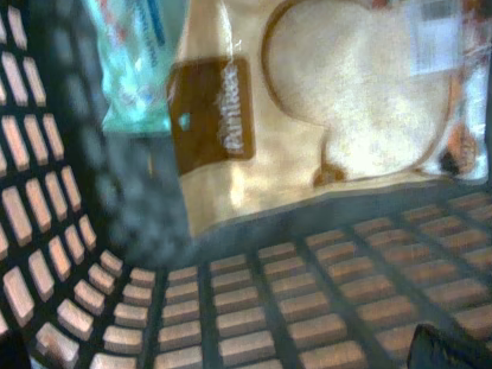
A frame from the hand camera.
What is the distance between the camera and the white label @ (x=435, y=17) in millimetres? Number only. 247
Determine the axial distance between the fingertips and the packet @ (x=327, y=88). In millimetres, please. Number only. 192
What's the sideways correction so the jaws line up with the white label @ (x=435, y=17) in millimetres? 139 right
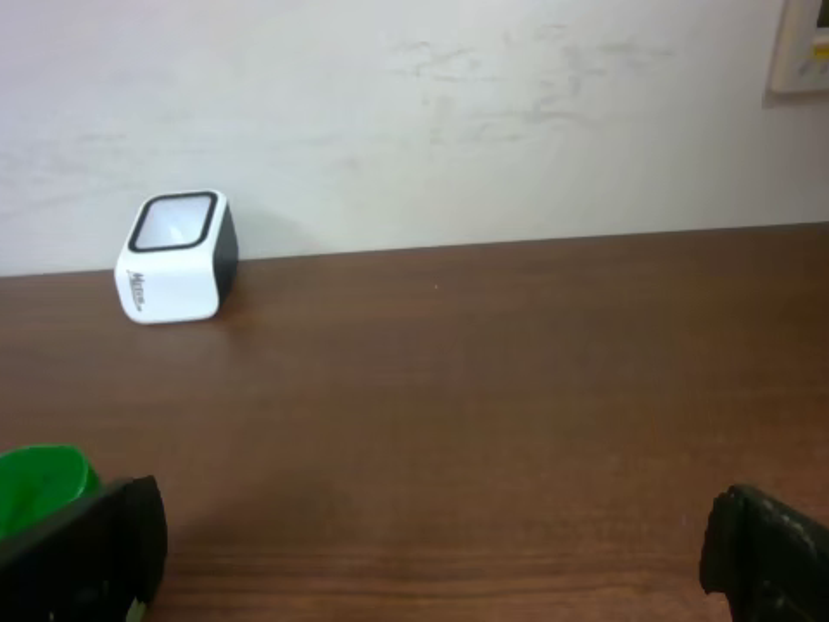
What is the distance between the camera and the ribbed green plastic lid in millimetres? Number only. 245
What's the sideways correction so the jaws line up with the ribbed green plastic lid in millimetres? 178 left
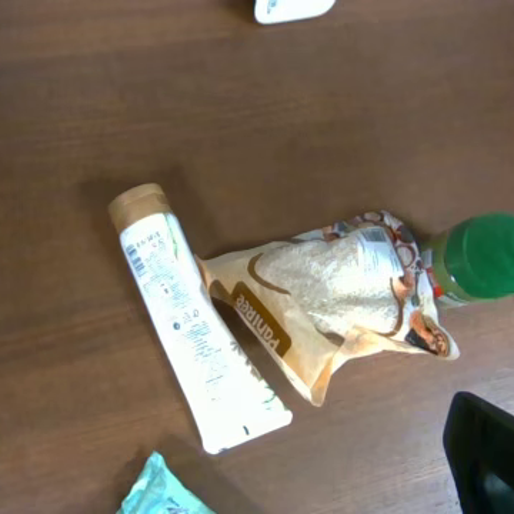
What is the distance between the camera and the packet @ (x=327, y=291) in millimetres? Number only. 385
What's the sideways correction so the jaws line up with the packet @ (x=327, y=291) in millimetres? 90 right
